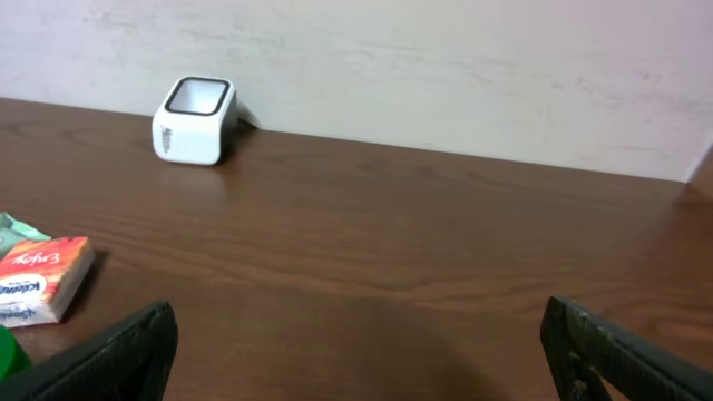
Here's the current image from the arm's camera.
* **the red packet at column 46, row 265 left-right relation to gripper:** Left.
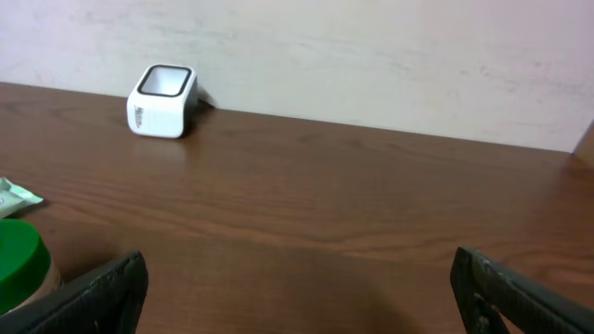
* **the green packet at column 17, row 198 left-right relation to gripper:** Left.
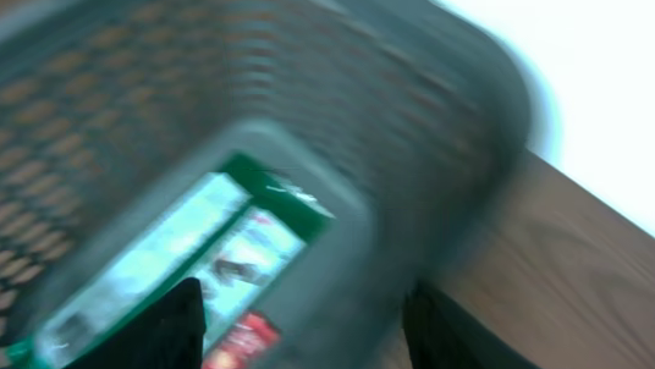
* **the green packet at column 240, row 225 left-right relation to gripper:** Left.
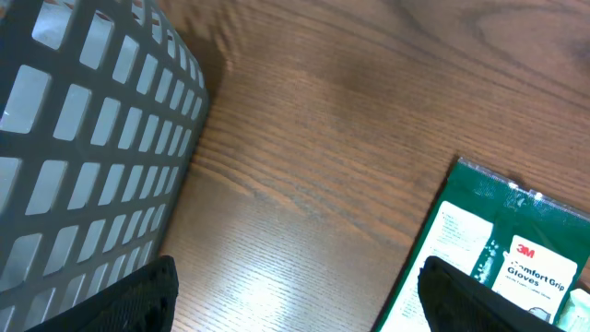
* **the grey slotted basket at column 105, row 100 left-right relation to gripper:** Left.
